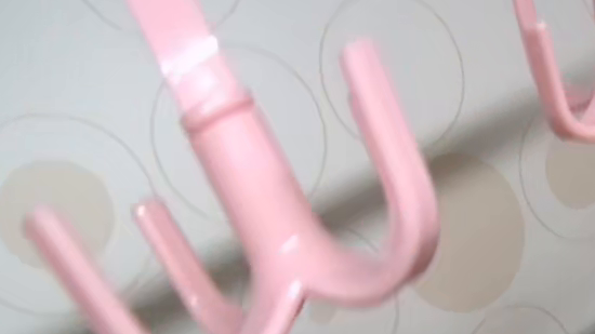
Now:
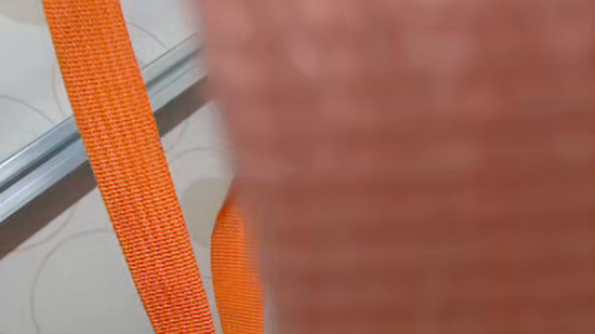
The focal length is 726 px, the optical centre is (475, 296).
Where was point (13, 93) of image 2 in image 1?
out of view
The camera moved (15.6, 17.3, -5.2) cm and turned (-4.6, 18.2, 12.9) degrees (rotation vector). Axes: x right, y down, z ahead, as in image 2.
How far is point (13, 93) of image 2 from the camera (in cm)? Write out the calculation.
Match in image 1: out of view, so can't triangulate
Depth ≈ 52.5 cm
